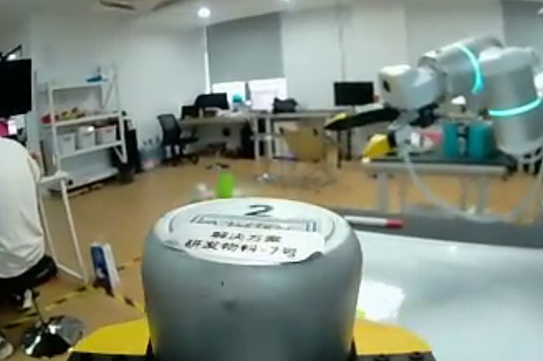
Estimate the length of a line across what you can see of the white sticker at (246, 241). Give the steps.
Actual size ≈ 3.3 cm
Opposite edges: (169, 239), (323, 243)
Apparent size = sqrt((323 - 169)^2 + (243 - 239)^2) = 154 px
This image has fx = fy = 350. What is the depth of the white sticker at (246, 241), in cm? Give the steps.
Depth = focal length * actual size / apparent size = 350 * 3.3 / 154 = 7.5 cm
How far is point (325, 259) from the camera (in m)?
0.068
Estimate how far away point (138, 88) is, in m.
5.259
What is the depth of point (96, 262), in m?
1.935
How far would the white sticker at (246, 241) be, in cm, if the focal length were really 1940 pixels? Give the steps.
Depth = focal length * actual size / apparent size = 1940 * 3.3 / 154 = 41.6 cm
